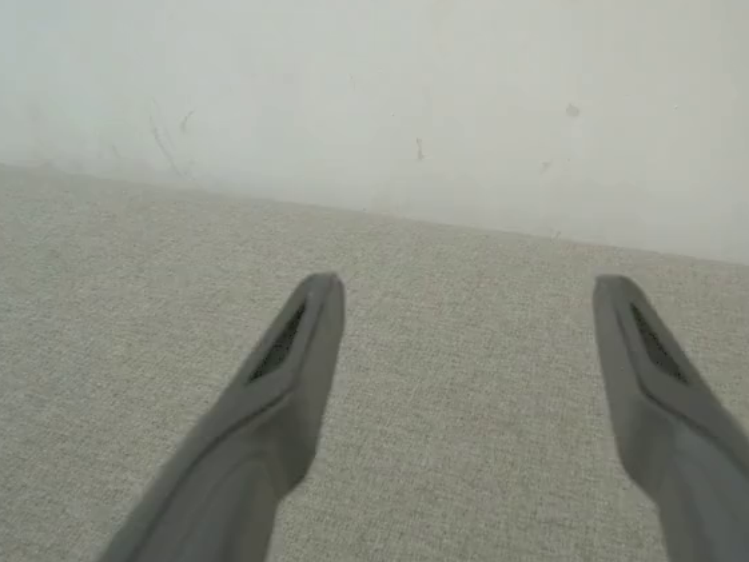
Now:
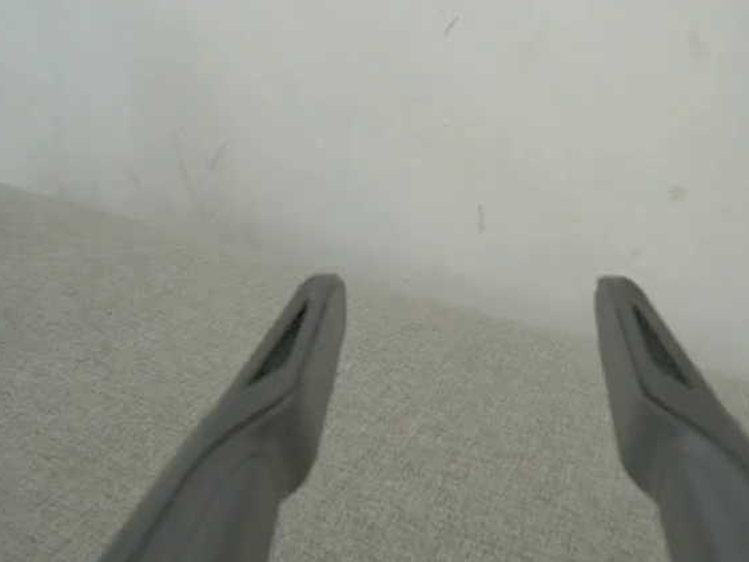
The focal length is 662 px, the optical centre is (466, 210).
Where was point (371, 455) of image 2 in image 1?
[355, 311]
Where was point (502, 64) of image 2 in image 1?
[422, 18]
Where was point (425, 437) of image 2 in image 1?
[391, 297]
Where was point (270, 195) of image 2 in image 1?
[237, 149]
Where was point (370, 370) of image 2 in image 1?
[345, 261]
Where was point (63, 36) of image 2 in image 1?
[28, 26]
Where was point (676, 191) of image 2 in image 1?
[571, 108]
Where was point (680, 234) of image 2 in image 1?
[578, 142]
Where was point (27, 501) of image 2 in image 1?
[117, 363]
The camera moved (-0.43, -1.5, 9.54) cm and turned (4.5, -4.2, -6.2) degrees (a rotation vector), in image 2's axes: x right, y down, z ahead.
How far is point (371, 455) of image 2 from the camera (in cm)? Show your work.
In image 1: (355, 311)
Lens distortion: small
Corrected for the turn = (355, 311) rotated by (-4.5, 4.2, 6.2) degrees = (390, 353)
Disparity in y = 353 - 455 = -102 px
Pixels from centre = 353 - 210 = 143 px
Depth = (focal length * move down - pixels from centre * move ahead) / disparity = (662 * (-1.5) - 143 * 9.54) / (-102) = (-993 - 1364.22) / (-102) = -2357.22 / (-102) = 23.1 cm
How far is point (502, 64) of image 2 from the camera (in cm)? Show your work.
In image 1: (422, 18)
Lens distortion: small
Corrected for the turn = (422, 18) rotated by (-4.5, 4.2, 6.2) degrees = (489, 72)
Disparity in x = 489 - 502 = -13 px
Pixels from centre = 489 - 466 = 23 px
Depth = (focal length * move right - pixels from centre * move ahead) / disparity = (662 * (-0.43) - 23 * 9.54) / (-13) = (-284.66 - 219.42) / (-13) = -504.08 / (-13) = 38.8 cm
